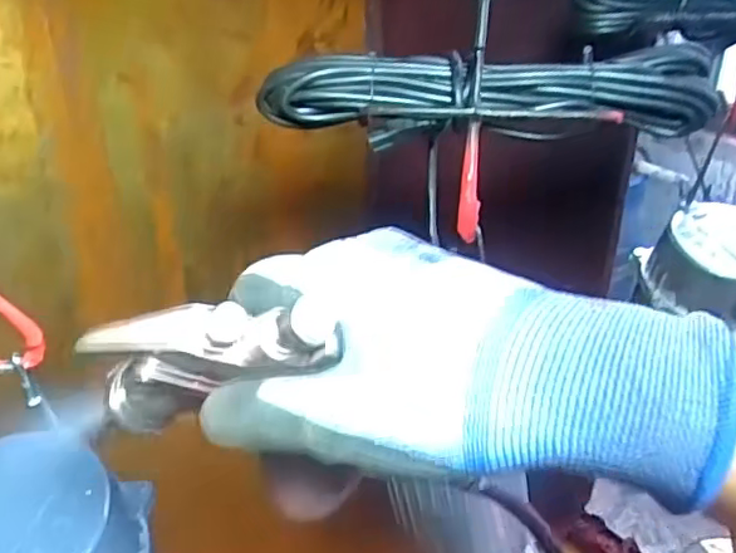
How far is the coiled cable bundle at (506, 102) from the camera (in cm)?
59.3
